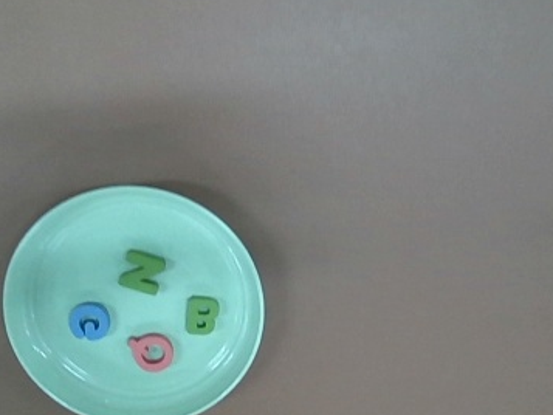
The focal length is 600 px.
What depth does the camera see the surface at (x=409, y=200) at (cm)? 47.7 centimeters
Not the pixel distance, the real one: how far is the surface at (x=547, y=226) from the surface at (x=285, y=307) (cm)? 22.3 centimeters
how about the surface at (x=340, y=192), is it farther than 90 centimeters from the camera No
